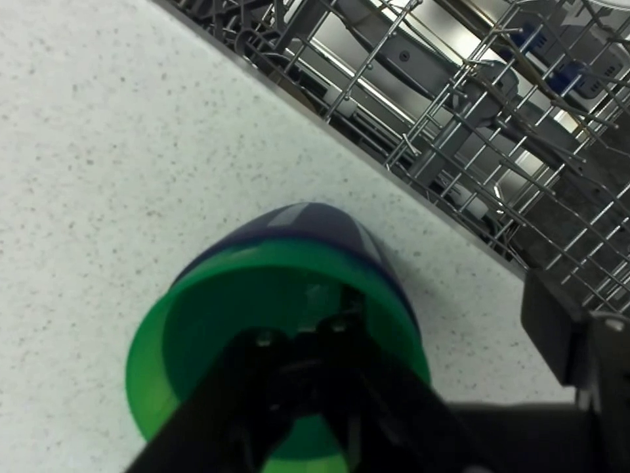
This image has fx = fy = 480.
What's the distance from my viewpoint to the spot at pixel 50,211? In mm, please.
~218 mm
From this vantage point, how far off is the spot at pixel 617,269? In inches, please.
~19.5 in
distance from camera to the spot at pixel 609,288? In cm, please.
~51.1 cm
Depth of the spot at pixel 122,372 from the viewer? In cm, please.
~24.6 cm
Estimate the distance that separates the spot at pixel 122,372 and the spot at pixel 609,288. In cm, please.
~49.9 cm
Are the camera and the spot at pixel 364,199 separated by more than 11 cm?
Yes
